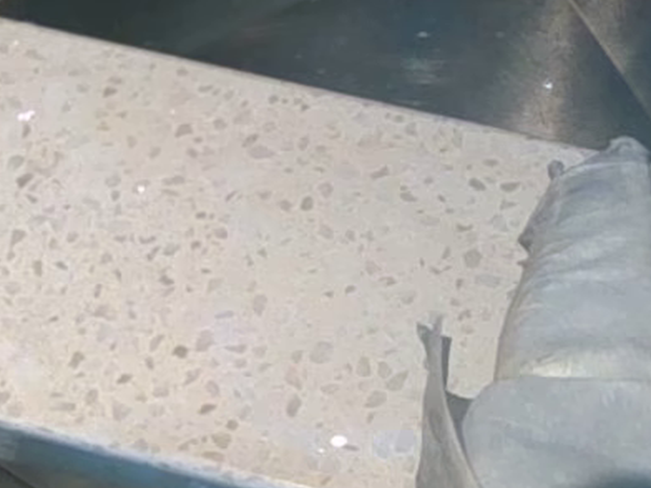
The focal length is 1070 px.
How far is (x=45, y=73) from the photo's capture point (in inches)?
11.19

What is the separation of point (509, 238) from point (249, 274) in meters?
0.06

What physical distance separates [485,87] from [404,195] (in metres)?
0.29

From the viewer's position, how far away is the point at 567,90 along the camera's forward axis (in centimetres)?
52.2

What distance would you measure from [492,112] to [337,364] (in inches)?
12.36

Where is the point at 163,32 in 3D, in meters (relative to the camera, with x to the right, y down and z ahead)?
(-0.078, -0.107, 0.572)

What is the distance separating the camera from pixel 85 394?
0.24 m

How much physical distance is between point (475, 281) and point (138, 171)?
3.33 inches

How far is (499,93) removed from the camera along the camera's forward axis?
20.76 inches

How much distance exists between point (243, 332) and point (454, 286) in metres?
0.05

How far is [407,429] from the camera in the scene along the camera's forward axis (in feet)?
0.74

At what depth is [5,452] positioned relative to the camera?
252mm

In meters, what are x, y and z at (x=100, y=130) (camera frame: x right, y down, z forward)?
(-0.052, -0.027, 0.274)

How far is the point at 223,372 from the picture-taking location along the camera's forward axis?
0.785 ft

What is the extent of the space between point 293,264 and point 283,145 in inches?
1.28

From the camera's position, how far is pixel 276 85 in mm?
273

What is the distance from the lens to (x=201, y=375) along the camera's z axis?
24.0cm

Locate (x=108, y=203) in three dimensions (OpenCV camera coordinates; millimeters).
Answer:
(-48, -9, 264)
